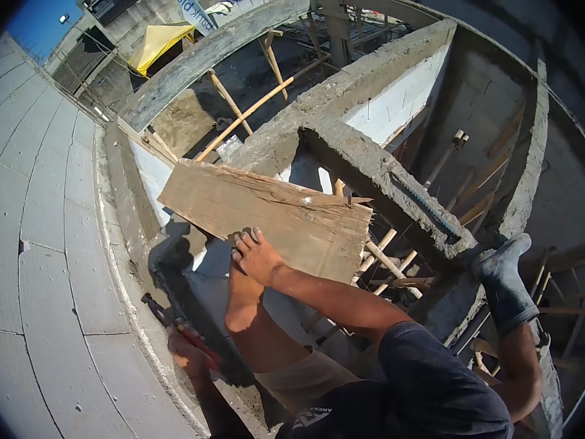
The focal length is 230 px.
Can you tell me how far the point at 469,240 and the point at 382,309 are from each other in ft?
1.50

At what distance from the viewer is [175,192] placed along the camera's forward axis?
73.5 cm

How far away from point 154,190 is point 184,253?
659mm

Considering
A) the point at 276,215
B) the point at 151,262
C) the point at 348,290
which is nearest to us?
the point at 348,290

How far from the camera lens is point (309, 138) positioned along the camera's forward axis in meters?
0.82

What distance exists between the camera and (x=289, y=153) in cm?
84.7

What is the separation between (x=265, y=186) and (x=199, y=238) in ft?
1.43

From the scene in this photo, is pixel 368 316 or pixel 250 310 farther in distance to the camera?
pixel 250 310

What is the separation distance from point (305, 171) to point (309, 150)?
0.480 feet

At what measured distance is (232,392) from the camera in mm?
529

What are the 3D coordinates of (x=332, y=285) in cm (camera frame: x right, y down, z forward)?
(6.6, 10.7, 35.5)

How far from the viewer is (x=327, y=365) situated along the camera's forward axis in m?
0.42

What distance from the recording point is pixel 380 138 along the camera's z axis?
133.9 centimetres

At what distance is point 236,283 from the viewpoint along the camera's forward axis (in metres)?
0.52

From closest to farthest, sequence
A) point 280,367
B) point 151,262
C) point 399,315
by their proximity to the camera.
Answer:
point 399,315 → point 280,367 → point 151,262

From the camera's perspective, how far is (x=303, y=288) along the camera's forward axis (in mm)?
373

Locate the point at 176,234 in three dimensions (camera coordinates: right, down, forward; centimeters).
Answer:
(-41.8, 5.0, 73.5)

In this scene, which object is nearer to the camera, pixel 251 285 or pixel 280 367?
pixel 280 367

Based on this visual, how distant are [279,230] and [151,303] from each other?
1.098ft

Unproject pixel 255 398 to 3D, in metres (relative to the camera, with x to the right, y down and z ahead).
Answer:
(-0.124, 0.599, 0.571)

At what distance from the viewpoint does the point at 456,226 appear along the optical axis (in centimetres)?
53.5

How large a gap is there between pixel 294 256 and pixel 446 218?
0.46m
